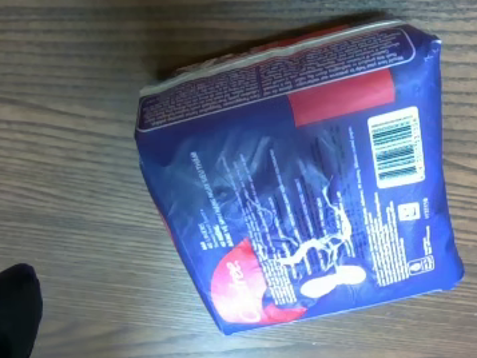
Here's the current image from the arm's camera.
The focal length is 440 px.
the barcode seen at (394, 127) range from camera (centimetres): 16
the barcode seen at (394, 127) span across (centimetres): 2
